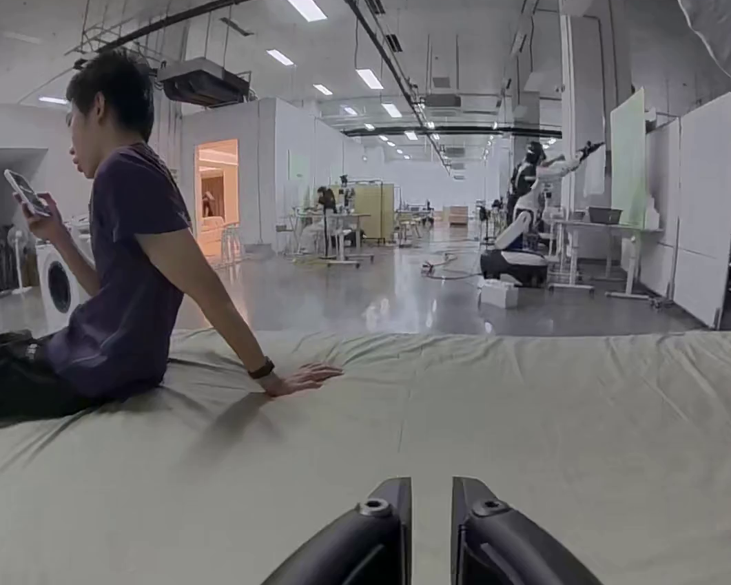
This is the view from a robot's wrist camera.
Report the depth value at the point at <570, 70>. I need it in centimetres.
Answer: about 491.5 centimetres
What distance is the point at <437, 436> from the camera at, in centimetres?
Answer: about 54.3 centimetres
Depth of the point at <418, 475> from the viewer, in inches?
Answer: about 17.9 inches
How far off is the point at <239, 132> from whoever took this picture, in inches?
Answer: about 276.4 inches
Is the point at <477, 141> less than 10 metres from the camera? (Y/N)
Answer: Y
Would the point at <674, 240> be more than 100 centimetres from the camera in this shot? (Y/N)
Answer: Y
